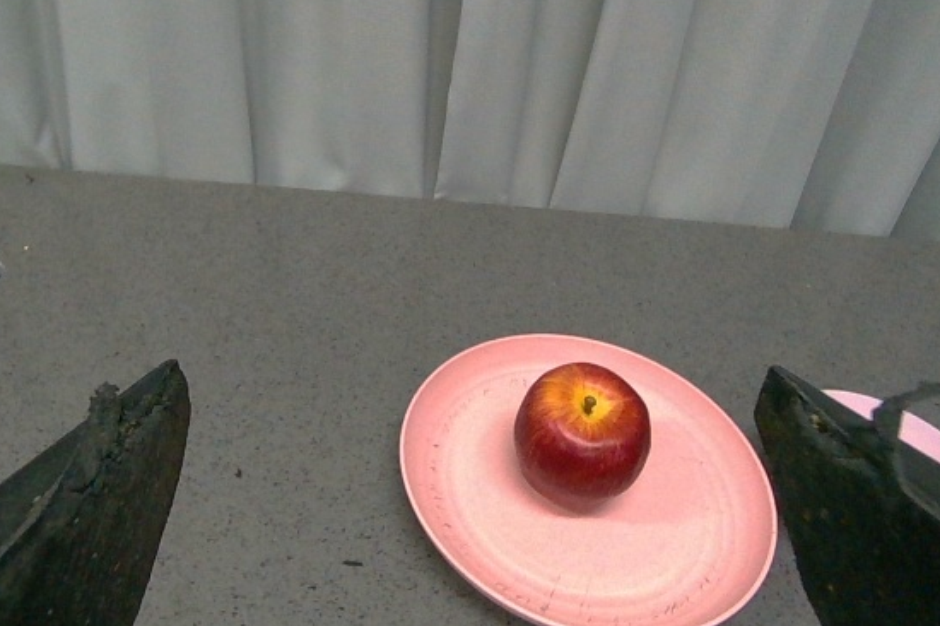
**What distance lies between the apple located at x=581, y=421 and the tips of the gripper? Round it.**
31 cm

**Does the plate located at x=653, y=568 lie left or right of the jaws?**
right

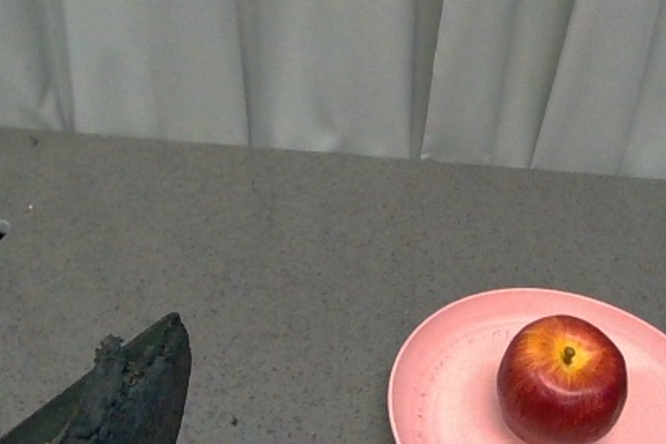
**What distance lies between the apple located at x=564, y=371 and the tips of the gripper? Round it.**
31 cm

